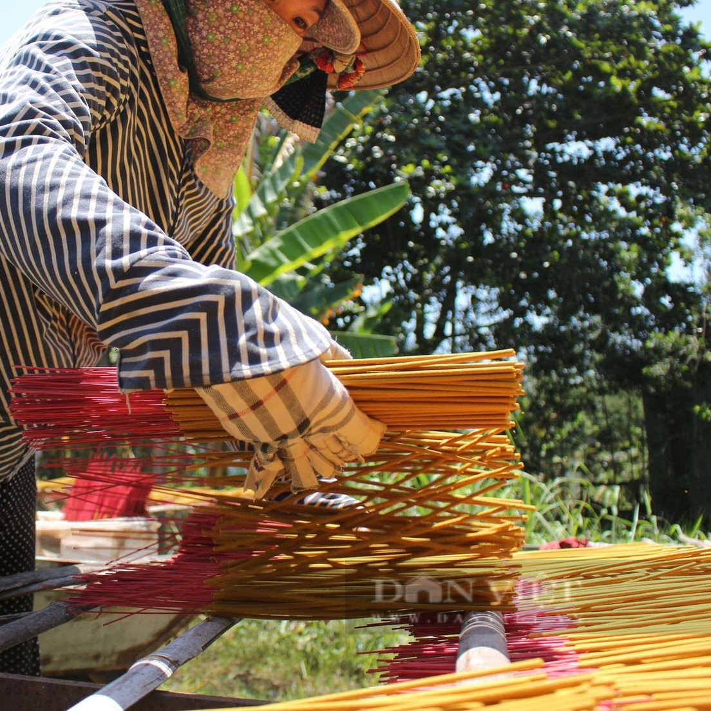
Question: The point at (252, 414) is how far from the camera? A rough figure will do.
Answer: 0.84 metres.

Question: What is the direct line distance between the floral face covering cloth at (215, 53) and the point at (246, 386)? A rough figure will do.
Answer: 0.46 metres.

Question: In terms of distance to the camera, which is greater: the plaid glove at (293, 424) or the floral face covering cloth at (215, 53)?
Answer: The floral face covering cloth.

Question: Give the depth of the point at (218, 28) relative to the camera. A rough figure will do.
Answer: 1.16 metres.

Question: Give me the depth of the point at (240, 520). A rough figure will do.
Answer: 1.18 metres.

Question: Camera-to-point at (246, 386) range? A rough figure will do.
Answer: 0.83 metres.

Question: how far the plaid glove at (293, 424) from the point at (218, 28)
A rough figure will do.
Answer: 0.48 metres.

